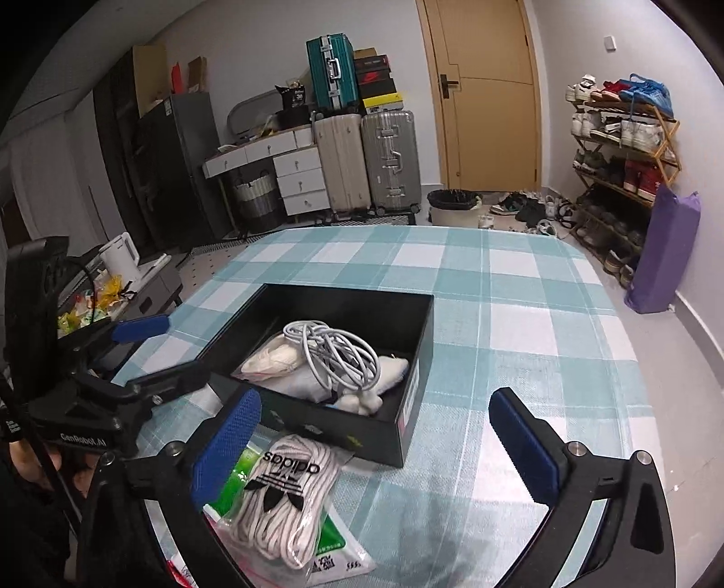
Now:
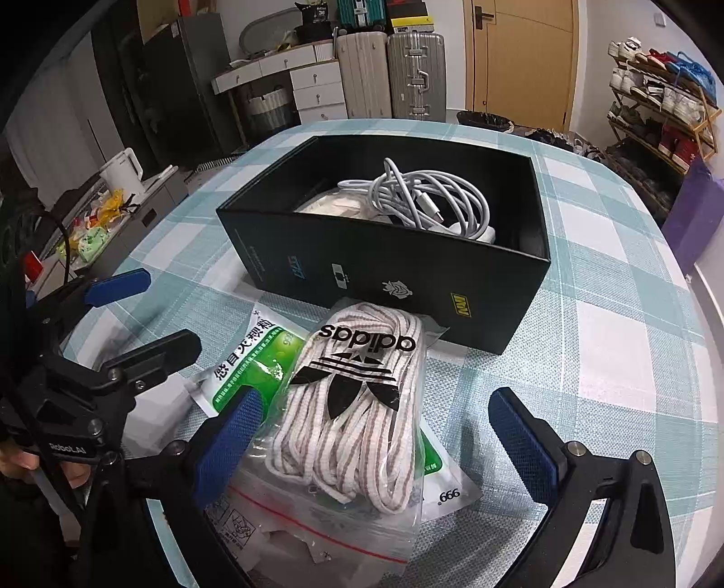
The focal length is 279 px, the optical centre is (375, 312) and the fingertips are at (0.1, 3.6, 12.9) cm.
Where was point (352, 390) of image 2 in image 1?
[278, 496]
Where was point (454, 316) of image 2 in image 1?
[354, 447]
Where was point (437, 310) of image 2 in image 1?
[342, 442]
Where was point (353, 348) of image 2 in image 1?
[282, 469]
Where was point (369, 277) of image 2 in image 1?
[295, 420]
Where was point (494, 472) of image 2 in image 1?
[386, 553]
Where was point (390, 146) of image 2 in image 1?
[320, 296]
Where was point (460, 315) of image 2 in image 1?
[357, 446]
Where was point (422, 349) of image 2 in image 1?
[333, 468]
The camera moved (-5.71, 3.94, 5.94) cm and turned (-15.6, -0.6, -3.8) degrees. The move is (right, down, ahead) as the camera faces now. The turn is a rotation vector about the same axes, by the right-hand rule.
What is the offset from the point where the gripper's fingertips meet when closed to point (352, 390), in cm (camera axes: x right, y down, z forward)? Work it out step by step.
Same point in image 1: (278, 496)
Lens distortion: too large to triangulate
Depth: about 10.7 cm
Right of the camera = (x - centre x) * depth / focal length = (352 - 375) * 10.7 / 279 = -0.9 cm
Down from the camera = (y - centre y) * depth / focal length = (390 - 312) * 10.7 / 279 = 3.0 cm
From the fingertips = (right, down, depth) - fingertips = (-0.9, 3.0, 10.7) - (0.1, 3.6, 12.9) = (-1.0, -0.6, -2.2) cm
Would closing now pinch that exact spot? maybe
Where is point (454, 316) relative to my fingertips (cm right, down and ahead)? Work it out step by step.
Same point in image 1: (354, 447)
Lens distortion: small
Corrected for the turn = (354, 447) rotated by (15.6, 0.6, 3.8) degrees = (353, 361)
Parallax in x = 353 - 454 = -101 px
Pixels from centre = 353 - 375 = -22 px
Depth = (focal length * move right - pixels from centre * move ahead) / parallax = (279 * (-5.71) - (-22) * 5.94) / (-101) = (-1593.09 - (-130.68)) / (-101) = -1462.41 / (-101) = 14.5 cm
Right of the camera = (x - centre x) * depth / focal length = (454 - 375) * 14.5 / 279 = 4.1 cm
Down from the camera = (y - centre y) * depth / focal length = (316 - 312) * 14.5 / 279 = 0.2 cm
From the fingertips = (right, down, depth) - fingertips = (4.1, 0.2, 14.5) - (0.1, 3.6, 12.9) = (4.0, -3.4, 1.6) cm
Would closing now pinch that exact spot? no
